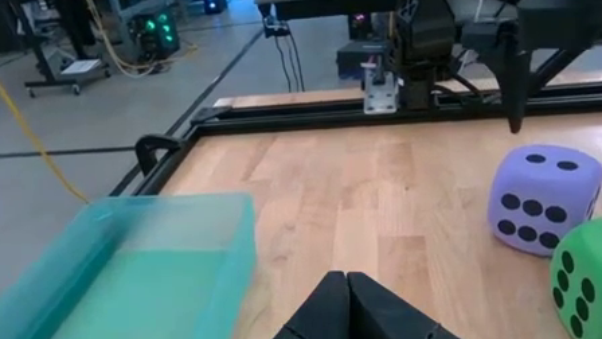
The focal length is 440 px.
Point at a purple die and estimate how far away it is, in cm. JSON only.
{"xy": [547, 183], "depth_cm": 36.1}
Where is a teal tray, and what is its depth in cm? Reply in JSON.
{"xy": [117, 312], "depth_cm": 41.1}
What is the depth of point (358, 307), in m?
0.09
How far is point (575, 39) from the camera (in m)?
0.28
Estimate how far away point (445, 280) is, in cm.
39.5
